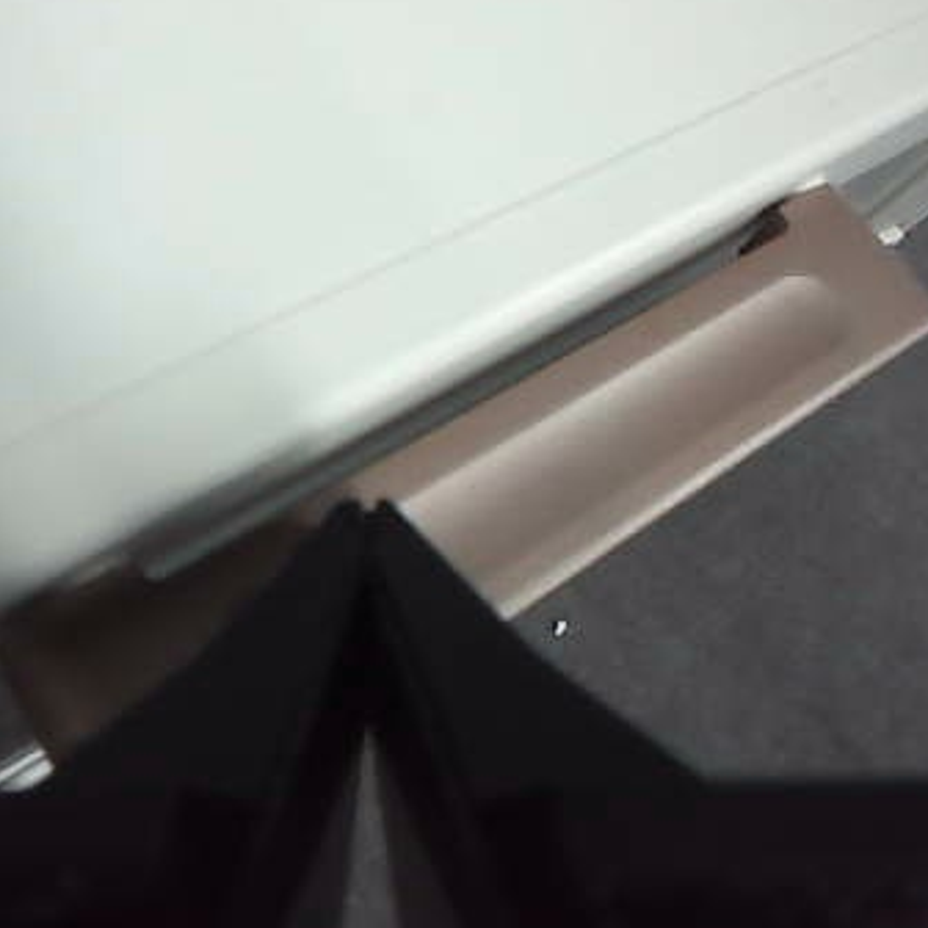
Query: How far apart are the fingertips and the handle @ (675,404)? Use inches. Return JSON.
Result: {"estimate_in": 2.1}
